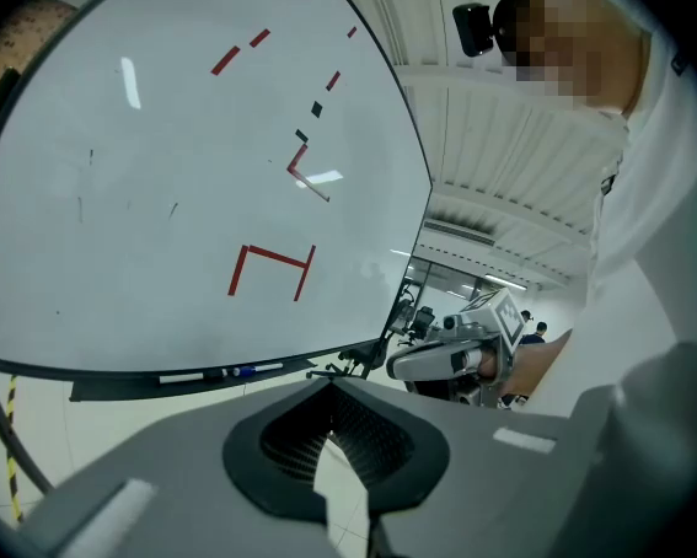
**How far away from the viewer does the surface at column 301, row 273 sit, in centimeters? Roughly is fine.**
37

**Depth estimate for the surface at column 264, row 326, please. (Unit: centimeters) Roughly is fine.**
32

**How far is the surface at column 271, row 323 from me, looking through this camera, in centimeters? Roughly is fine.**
33

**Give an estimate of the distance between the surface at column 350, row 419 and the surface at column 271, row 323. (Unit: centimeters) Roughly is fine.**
30

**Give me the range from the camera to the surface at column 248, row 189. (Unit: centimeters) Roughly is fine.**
23

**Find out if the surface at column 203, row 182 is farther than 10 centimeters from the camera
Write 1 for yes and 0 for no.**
1

